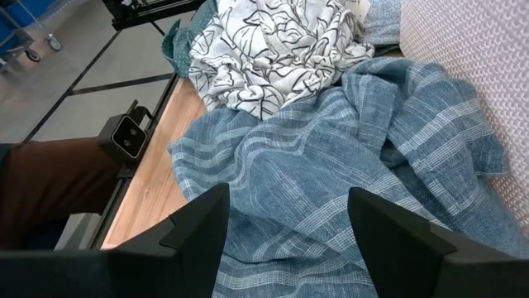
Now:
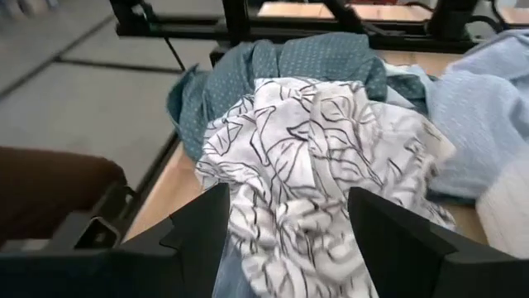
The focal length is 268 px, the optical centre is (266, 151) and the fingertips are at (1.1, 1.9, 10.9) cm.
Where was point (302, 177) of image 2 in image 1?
[259, 46]
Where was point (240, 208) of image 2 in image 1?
[221, 77]
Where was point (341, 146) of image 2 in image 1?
[284, 21]
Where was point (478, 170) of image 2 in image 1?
[394, 18]
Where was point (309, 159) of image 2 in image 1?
[263, 36]
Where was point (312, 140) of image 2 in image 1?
[263, 23]
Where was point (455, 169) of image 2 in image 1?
[379, 23]
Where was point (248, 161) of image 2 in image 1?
[222, 53]
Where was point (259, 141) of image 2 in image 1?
[226, 34]
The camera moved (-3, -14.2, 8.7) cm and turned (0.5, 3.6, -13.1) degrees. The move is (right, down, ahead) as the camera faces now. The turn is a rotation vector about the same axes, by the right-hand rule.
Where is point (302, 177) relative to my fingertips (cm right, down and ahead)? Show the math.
In image 1: (259, 46)
Lens distortion: small
Without the rotation = (259, 46) rotated by (-0.5, -3.6, 13.1) degrees = (266, 48)
Shift in y = 48 - 177 = -129 px
Pixels from centre = 48 - 151 = -103 px
Depth = (focal length * move down - pixels from centre * move ahead) / shift = (268 * (-14.2) - (-103) * 8.7) / (-129) = (-3805.6 - (-896.1)) / (-129) = -2909.5 / (-129) = 22.6 cm
Right of the camera = (x - centre x) * depth / focal length = (302 - 266) * 22.6 / 268 = 3.0 cm
Down from the camera = (y - centre y) * depth / focal length = (177 - 151) * 22.6 / 268 = 2.2 cm
Offset = (right, down, depth) - fingertips = (3.0, 2.2, 22.6) - (1.1, 1.9, 10.9) = (1.9, 0.3, 11.7) cm
Is that point where the fingertips would close? no
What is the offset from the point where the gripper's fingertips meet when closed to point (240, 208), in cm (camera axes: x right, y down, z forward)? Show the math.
In image 1: (221, 77)
Lens distortion: small
Without the rotation = (221, 77) rotated by (-0.5, -3.6, 13.1) degrees = (222, 68)
Shift in y = 68 - 208 = -140 px
Pixels from centre = 68 - 151 = -83 px
Depth = (focal length * move down - pixels from centre * move ahead) / shift = (268 * (-14.2) - (-83) * 8.7) / (-140) = (-3805.6 - (-722.1)) / (-140) = -3083.5 / (-140) = 22.0 cm
Right of the camera = (x - centre x) * depth / focal length = (240 - 266) * 22.0 / 268 = -2.1 cm
Down from the camera = (y - centre y) * depth / focal length = (208 - 151) * 22.0 / 268 = 4.7 cm
Offset = (right, down, depth) - fingertips = (-2.1, 4.7, 22.0) - (1.1, 1.9, 10.9) = (-3.2, 2.8, 11.1) cm
Is that point where the fingertips would close? no
